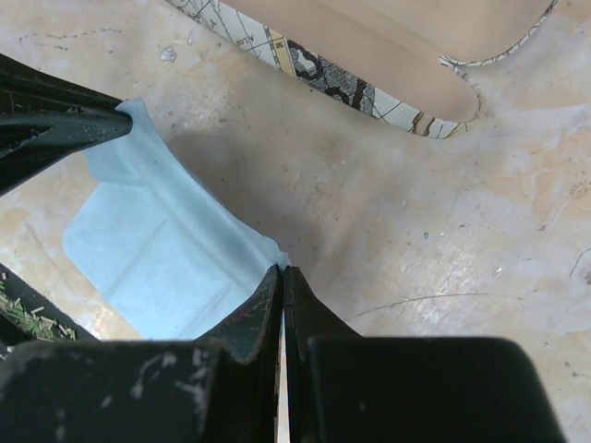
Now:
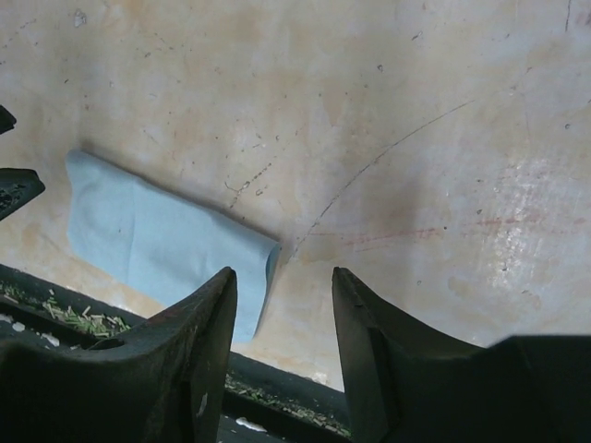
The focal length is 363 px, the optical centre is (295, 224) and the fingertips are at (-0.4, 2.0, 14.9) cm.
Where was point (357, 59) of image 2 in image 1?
[410, 219]
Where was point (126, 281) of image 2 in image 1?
[108, 304]
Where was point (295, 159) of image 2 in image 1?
[323, 273]
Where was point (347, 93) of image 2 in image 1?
[391, 242]
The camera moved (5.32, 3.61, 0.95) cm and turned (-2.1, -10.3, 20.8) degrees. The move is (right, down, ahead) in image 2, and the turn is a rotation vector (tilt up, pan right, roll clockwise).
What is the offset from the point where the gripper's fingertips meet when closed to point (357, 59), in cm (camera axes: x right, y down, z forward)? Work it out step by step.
Match in image 1: (410, 219)
Lens distortion: small
With the camera's turn undone = (410, 219) rotated by (2.1, 10.3, -20.8) degrees = (473, 149)
Parallax in x = 473 - 357 = 116 px
Pixels from centre = 473 - 295 = 178 px
Depth = (focal length × move right - pixels from centre × move ahead) / parallax = (363 × 5.32 - 178 × 0.95) / 116 = (1931.16 - 169.1) / 116 = 1762.06 / 116 = 15.2 cm
Right of the camera = (x - centre x) × depth / focal length = (357 - 295) × 15.2 / 363 = 2.6 cm
Down from the camera = (y - centre y) × depth / focal length = (59 - 224) × 15.2 / 363 = -6.9 cm
Offset = (right, down, depth) - fingertips = (2.6, -6.9, 15.2) - (-0.4, 2.0, 14.9) = (3.0, -8.9, 0.3) cm
Would the fingertips close on that exact spot? no
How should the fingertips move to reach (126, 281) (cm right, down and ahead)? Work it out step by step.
Match in image 1: (108, 304)
Lens distortion: small
With the camera's turn undone = (108, 304) rotated by (2.1, 10.3, -20.8) degrees = (219, 331)
Parallax in x = 219 - 126 = 93 px
Pixels from centre = 219 - 295 = -76 px
Depth = (focal length × move right - pixels from centre × move ahead) / parallax = (363 × 5.32 - (-76) × 0.95) / 93 = (1931.16 - (-72.2)) / 93 = 2003.36 / 93 = 21.5 cm
Right of the camera = (x - centre x) × depth / focal length = (126 - 295) × 21.5 / 363 = -10.0 cm
Down from the camera = (y - centre y) × depth / focal length = (281 - 224) × 21.5 / 363 = 3.4 cm
Offset = (right, down, depth) - fingertips = (-10.0, 3.4, 21.5) - (-0.4, 2.0, 14.9) = (-9.6, 1.4, 6.6) cm
Would the fingertips close on that exact spot? no
